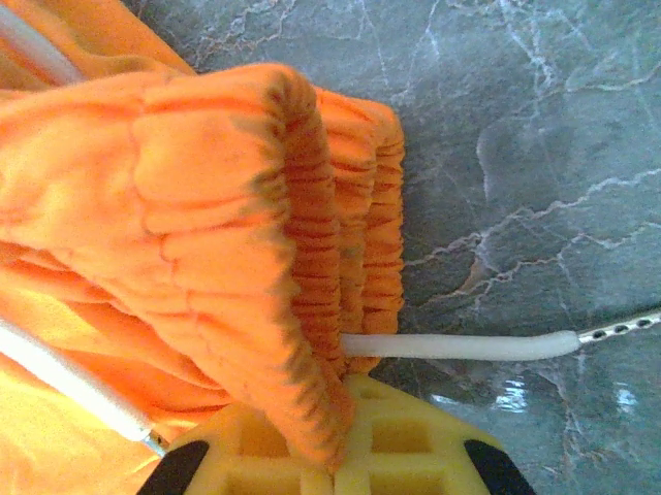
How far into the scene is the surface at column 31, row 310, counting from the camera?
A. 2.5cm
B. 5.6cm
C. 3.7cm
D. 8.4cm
D
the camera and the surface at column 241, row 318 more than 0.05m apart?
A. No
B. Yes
B
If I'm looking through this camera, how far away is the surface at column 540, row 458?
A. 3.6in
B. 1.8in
A
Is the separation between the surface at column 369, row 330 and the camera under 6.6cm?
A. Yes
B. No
B
